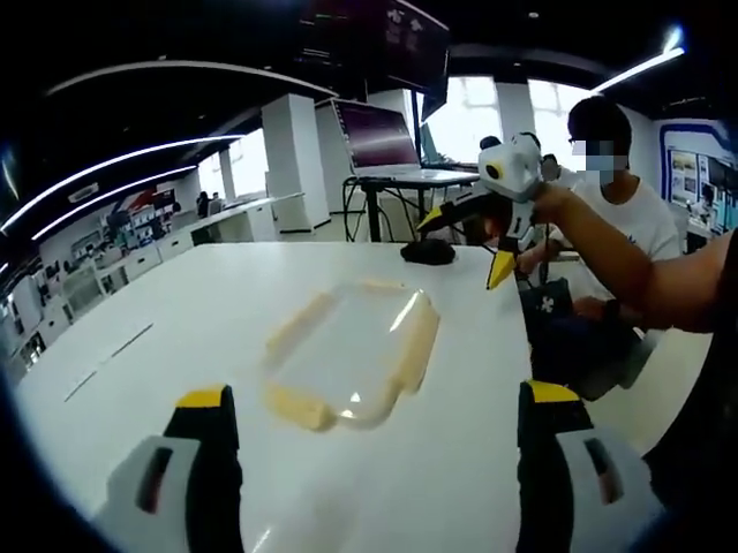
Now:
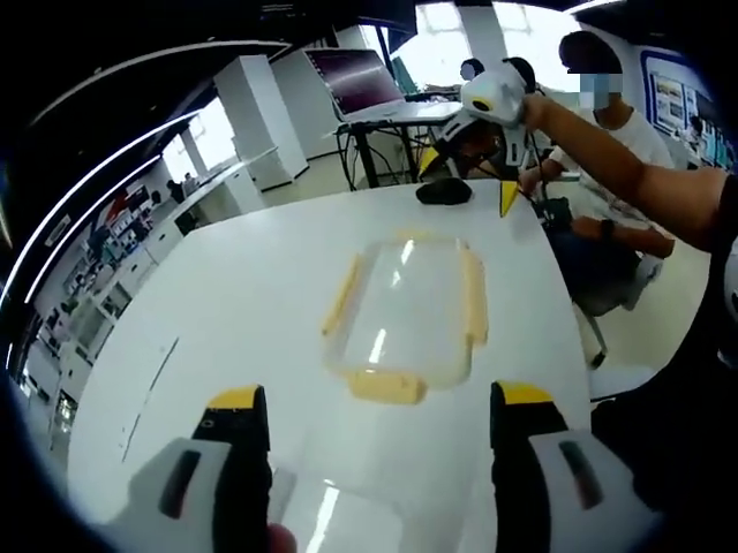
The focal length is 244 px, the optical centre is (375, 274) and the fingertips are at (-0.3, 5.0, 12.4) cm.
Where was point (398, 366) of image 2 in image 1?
[315, 392]
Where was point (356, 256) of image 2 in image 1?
[321, 293]
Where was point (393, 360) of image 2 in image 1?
[316, 385]
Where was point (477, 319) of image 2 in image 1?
[413, 368]
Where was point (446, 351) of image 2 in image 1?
[367, 390]
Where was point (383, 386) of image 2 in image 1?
[291, 404]
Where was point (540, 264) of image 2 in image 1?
[505, 332]
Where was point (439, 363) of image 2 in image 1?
[356, 399]
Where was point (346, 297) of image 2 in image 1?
[297, 324]
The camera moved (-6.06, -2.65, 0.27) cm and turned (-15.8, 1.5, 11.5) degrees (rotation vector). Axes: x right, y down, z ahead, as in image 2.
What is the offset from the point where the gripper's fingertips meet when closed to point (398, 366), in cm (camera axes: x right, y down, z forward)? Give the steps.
Same point in image 1: (315, 392)
Lens distortion: small
Without the rotation = (315, 392) rotated by (15.8, -1.5, -11.5) degrees = (330, 327)
Shift in x = 330 − 398 = -68 px
Pixels from centre = 330 − 375 = -45 px
Depth = (focal length × move right − pixels from centre × move ahead) / shift = (244 × (-6.06) − (-45) × 0.27) / (-68) = (-1478.64 − (-12.15)) / (-68) = -1466.49 / (-68) = 21.6 cm
Right of the camera ≈ 2.1 cm
Down from the camera ≈ 8.6 cm
From the fingertips = (right, down, depth) − fingertips = (2.1, 8.6, 21.6) − (-0.3, 5.0, 12.4) = (2.4, 3.6, 9.2) cm
Would closing now pinch that exact spot? no
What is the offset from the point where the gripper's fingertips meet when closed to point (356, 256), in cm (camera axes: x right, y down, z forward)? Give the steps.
Same point in image 1: (321, 293)
Lens distortion: small
Without the rotation = (321, 293) rotated by (15.8, -1.5, -11.5) degrees = (312, 237)
Shift in x = 312 − 356 = -44 px
Pixels from centre = 312 − 375 = -63 px
Depth = (focal length × move right − pixels from centre × move ahead) / shift = (244 × (-6.06) − (-63) × 0.27) / (-44) = (-1478.64 − (-17.01)) / (-44) = -1461.63 / (-44) = 33.2 cm
Right of the camera = (x − centre x) × depth / focal length = (356 − 375) × 33.2 / 244 = -2.6 cm
Down from the camera = (y − centre y) × depth / focal length = (256 − 274) × 33.2 / 244 = -2.4 cm
From the fingertips = (right, down, depth) − fingertips = (-2.6, -2.4, 33.2) − (-0.3, 5.0, 12.4) = (-2.3, -7.4, 20.8) cm
Would closing now pinch that exact spot? no
